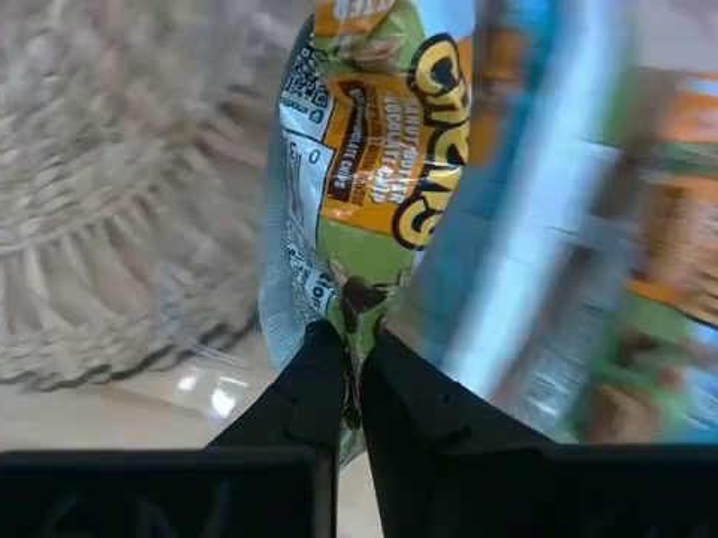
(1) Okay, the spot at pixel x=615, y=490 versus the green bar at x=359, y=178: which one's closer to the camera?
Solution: The spot at pixel x=615, y=490.
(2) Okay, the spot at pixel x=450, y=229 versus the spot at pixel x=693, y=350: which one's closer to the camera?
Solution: The spot at pixel x=693, y=350.
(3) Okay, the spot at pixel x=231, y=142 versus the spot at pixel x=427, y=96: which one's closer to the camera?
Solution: The spot at pixel x=427, y=96.
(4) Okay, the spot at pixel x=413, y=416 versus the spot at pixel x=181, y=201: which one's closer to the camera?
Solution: The spot at pixel x=413, y=416.
